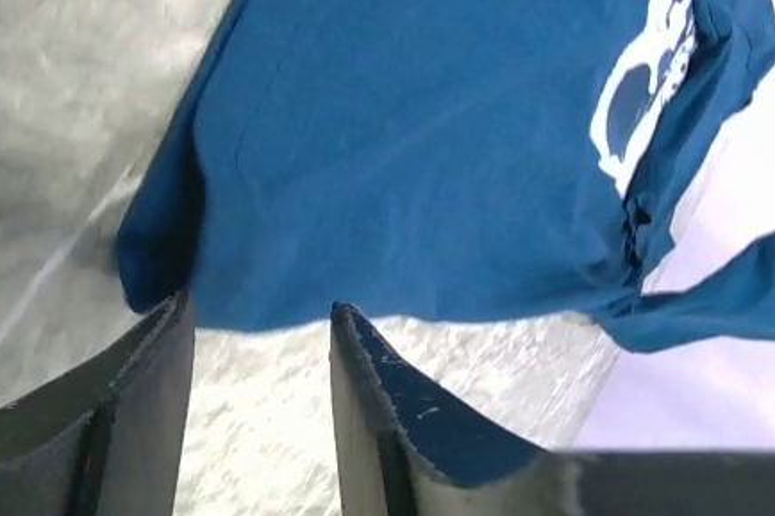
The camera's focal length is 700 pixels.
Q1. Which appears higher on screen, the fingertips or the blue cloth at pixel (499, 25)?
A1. The blue cloth at pixel (499, 25) is higher in the image.

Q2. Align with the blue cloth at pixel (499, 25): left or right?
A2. From what I can see, right.

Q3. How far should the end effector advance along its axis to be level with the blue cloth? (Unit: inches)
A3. 5.5 in.

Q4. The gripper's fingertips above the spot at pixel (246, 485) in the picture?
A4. Yes.

